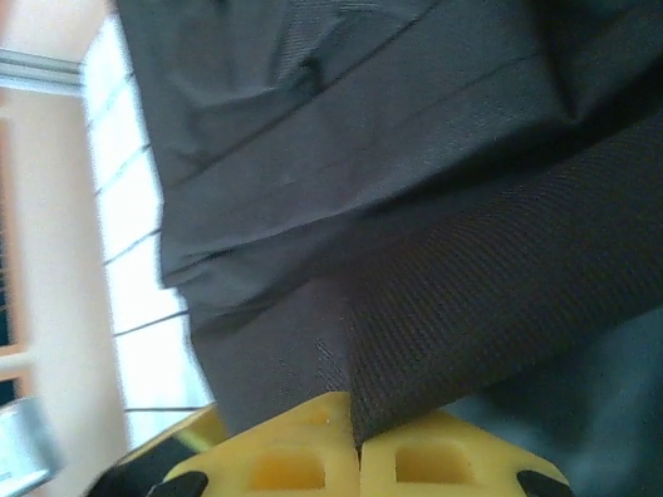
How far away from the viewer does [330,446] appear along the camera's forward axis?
0.231 ft

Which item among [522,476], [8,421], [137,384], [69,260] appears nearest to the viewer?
[522,476]

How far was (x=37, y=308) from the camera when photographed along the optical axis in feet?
2.27

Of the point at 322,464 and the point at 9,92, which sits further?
the point at 9,92

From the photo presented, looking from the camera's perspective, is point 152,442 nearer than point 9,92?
Yes

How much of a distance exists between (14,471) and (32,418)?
0.03 meters

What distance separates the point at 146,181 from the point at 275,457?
0.56 m

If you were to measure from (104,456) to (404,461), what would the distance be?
75.3 cm

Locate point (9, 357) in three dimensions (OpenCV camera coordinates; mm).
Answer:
(-421, 142, 662)

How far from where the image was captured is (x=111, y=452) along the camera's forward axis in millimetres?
704

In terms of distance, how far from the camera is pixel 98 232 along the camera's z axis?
717 millimetres

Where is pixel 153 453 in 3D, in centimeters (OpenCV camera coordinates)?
(-9.0, 10.4, 25.6)

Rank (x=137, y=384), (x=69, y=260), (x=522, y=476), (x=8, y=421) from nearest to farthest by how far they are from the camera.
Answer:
(x=522, y=476)
(x=8, y=421)
(x=137, y=384)
(x=69, y=260)

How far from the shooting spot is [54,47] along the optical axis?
71.8 cm

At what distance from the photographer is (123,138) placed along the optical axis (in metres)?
0.62

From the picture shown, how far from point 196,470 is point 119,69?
654 mm

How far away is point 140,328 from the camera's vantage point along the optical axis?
61.8cm

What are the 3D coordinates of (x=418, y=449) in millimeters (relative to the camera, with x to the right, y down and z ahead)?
(12, 29, 70)

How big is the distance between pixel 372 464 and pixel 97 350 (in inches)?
29.61

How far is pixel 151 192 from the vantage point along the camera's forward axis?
56.7 cm

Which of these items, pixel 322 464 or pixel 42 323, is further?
pixel 42 323

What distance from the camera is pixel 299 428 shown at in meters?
0.08

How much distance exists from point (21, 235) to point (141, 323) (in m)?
0.24
